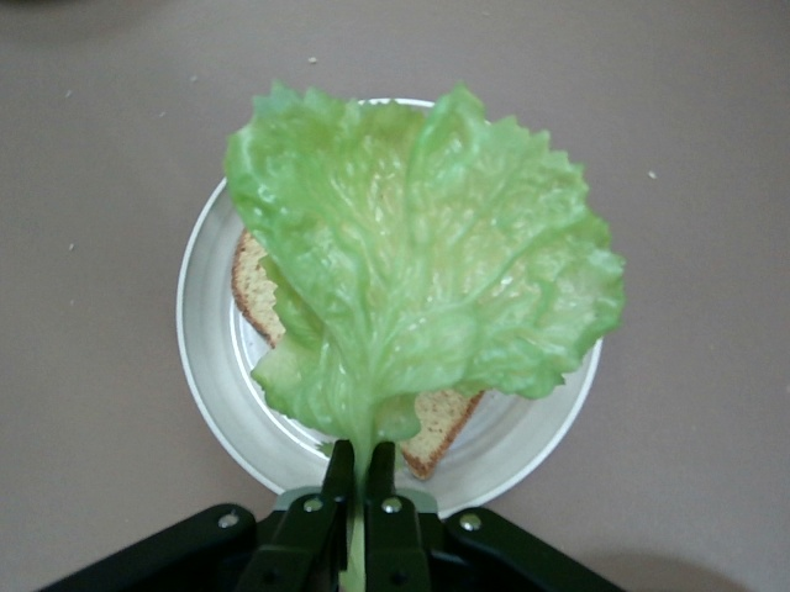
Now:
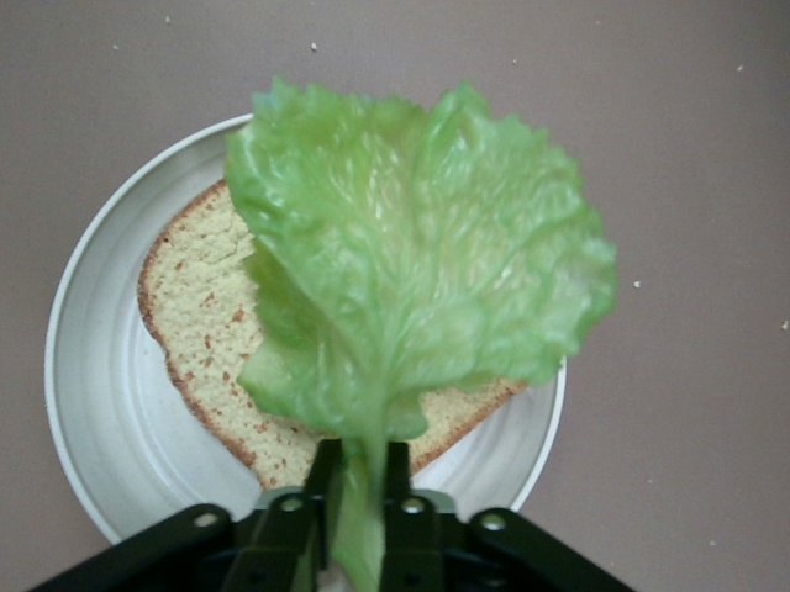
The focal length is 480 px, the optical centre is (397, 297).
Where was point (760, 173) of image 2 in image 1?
[757, 36]
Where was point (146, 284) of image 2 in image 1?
[237, 287]
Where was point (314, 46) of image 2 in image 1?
[313, 59]
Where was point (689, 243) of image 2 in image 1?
[698, 125]
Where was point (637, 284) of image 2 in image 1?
[655, 176]
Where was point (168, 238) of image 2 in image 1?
[244, 247]
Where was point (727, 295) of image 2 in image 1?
[749, 162]
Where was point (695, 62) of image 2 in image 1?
out of view
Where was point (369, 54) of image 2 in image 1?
[361, 50]
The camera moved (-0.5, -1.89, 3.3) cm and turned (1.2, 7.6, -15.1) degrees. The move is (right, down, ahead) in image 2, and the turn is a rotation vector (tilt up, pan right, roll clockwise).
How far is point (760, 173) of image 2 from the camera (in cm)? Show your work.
In image 1: (757, 36)
Lens distortion: small
Corrected for the turn = (757, 36) rotated by (-1.2, -7.6, 15.1) degrees = (711, 156)
Shift in x = 711 - 760 = -49 px
Pixels from centre = 711 - 397 = 314 px
Depth = (focal length * move right - pixels from centre * move ahead) / shift = (480 * (-0.5) - 314 * 3.3) / (-49) = (-240 - 1036.2) / (-49) = -1276.2 / (-49) = 26.0 cm
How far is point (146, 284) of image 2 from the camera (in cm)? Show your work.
In image 1: (237, 287)
Lens distortion: small
Corrected for the turn = (237, 287) rotated by (-1.2, -7.6, 15.1) degrees = (171, 244)
Shift in y = 244 - 284 = -40 px
Pixels from centre = 244 - 297 = -53 px
Depth = (focal length * move down - pixels from centre * move ahead) / shift = (480 * (-1.89) - (-53) * 3.3) / (-40) = (-907.2 - (-174.9)) / (-40) = -732.3 / (-40) = 18.3 cm
